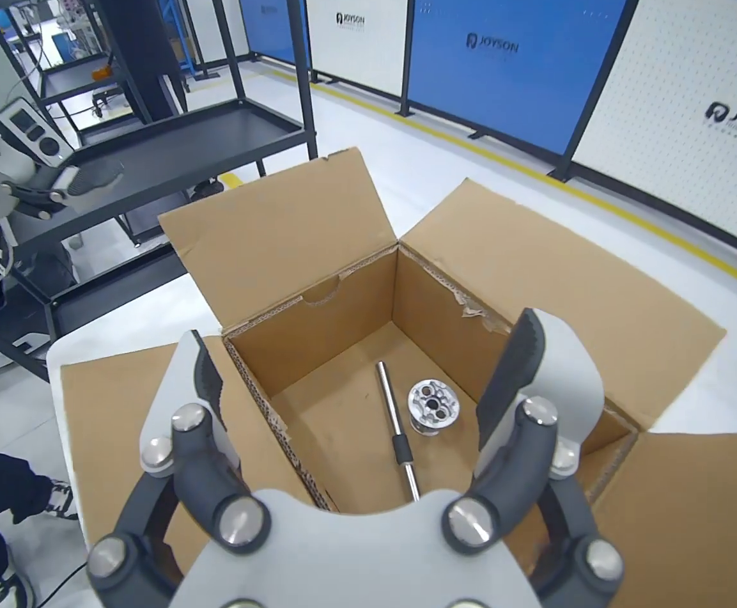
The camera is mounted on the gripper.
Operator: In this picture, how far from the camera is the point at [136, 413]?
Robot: Around 216 millimeters.
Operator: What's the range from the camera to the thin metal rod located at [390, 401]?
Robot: Depth: 397 millimeters.
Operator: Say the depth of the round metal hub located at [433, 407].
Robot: 355 millimeters or so.
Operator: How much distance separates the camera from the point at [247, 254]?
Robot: Estimated at 307 millimeters.
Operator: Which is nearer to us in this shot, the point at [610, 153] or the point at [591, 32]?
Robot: Going with the point at [591, 32].
